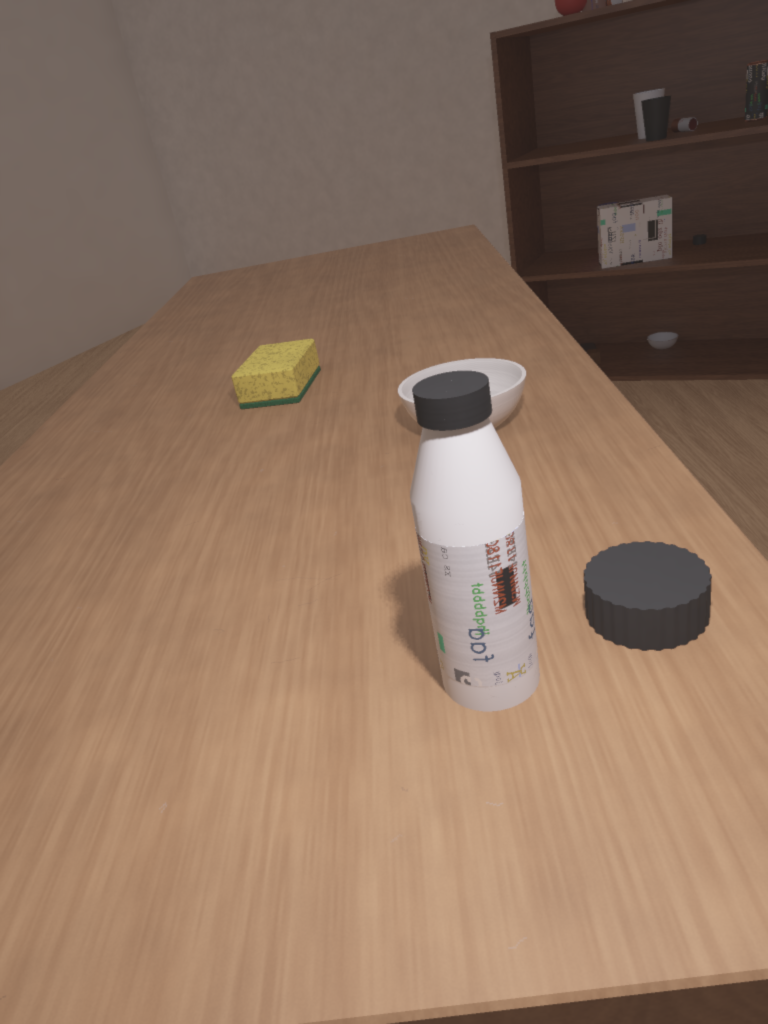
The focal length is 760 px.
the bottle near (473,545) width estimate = 44 millimeters
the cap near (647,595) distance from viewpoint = 359 millimeters
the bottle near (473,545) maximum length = 153 millimeters
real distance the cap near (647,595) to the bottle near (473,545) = 109 millimeters
